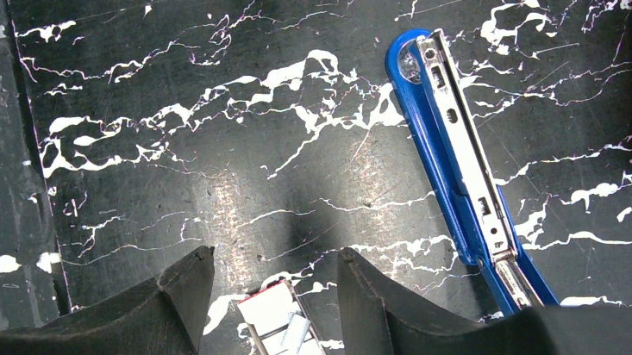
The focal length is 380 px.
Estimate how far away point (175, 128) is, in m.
0.253
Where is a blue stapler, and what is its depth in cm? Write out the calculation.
Location: (419, 64)
Endpoints: (434, 188), (488, 165)
Apparent size = sqrt((488 - 434)^2 + (188 - 165)^2) = 59 px
Physical size: about 3.4 cm
Distance from the camera = focal length * physical size / apparent size = 380 * 3.4 / 59 = 21.9 cm
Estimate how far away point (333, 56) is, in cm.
24.3
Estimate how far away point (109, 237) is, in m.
0.260
